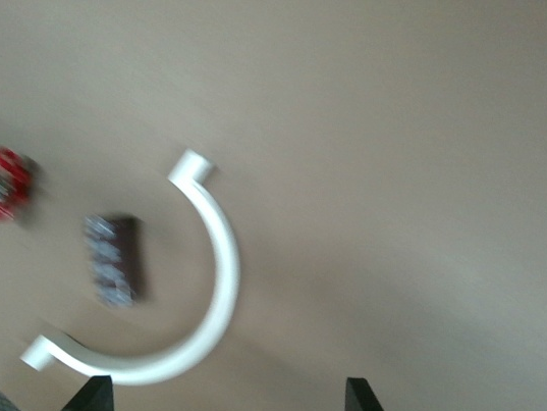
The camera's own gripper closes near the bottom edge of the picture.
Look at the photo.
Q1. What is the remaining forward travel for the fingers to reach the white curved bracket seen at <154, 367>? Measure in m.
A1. approx. 0.121 meters

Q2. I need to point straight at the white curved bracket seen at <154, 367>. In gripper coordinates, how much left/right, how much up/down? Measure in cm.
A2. 6.3 centimeters left / 3.5 centimeters down

